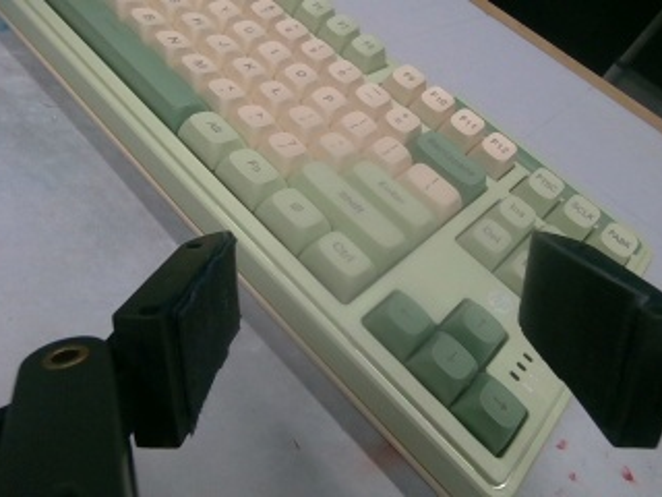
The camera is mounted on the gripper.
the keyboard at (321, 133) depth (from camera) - 0.19 m
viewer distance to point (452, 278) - 0.17 m
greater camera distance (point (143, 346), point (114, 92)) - point (114, 92)
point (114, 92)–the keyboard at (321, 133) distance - 0.08 m
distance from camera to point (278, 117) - 0.19 m
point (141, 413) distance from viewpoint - 0.07 m
